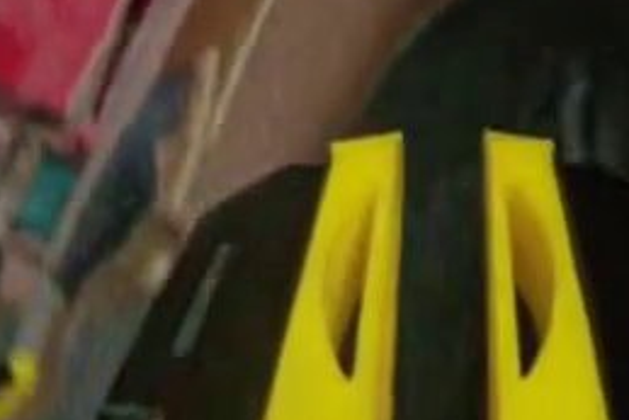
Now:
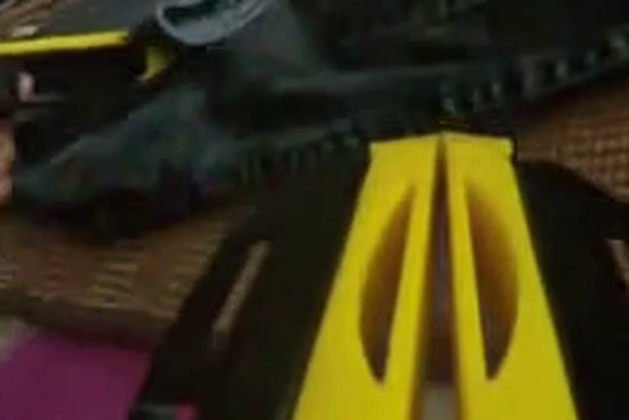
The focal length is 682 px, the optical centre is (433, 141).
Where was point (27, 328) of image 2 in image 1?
out of view
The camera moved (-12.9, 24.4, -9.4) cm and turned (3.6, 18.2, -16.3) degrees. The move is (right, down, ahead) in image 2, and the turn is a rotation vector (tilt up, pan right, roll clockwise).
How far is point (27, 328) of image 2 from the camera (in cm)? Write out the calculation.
Match in image 1: out of view, so can't triangulate
Depth by eye ≈ 40.3 cm
